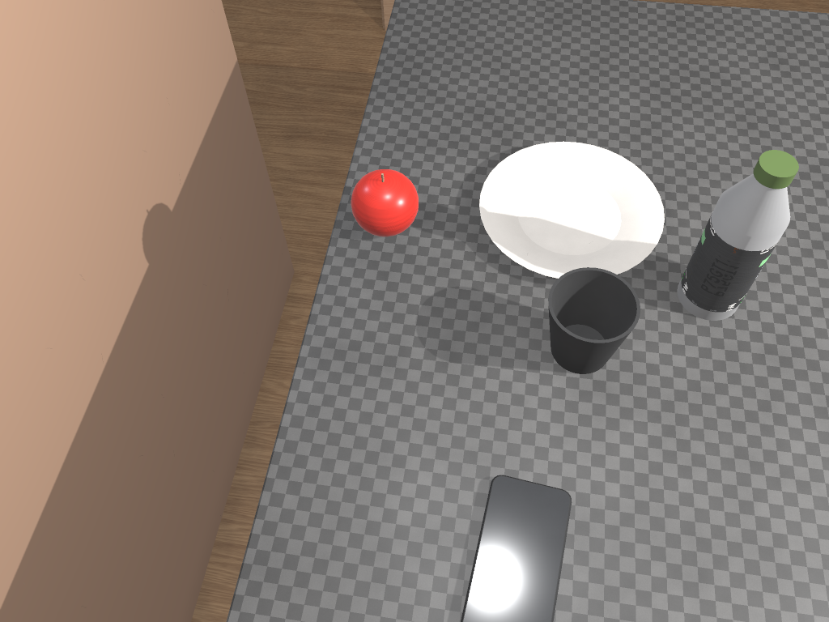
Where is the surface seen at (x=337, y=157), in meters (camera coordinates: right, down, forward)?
(-0.194, -0.389, 1.883)

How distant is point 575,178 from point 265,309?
0.848 m

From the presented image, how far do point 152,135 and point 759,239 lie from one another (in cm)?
72.3

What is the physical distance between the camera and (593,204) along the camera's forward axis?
2.626 ft

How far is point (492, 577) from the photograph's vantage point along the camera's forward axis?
585 mm

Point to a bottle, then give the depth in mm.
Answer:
(738, 239), 623 mm

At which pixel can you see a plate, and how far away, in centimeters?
(571,209), 79.7 centimeters

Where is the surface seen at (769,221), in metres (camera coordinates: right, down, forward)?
(0.290, -0.073, 0.606)

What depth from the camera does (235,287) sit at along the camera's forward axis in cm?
131.6

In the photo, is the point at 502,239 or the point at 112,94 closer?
the point at 502,239

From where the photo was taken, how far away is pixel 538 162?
826mm

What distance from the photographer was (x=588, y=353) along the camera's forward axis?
64.4 centimetres

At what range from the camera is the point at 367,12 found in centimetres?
221.1

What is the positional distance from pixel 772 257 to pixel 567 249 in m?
0.210

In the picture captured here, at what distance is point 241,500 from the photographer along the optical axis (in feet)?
4.579

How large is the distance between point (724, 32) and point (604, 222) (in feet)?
1.234

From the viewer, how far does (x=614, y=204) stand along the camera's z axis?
0.800 m

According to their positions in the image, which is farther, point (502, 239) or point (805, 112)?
point (805, 112)

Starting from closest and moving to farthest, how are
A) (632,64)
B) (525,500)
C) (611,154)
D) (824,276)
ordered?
(525,500) → (824,276) → (611,154) → (632,64)
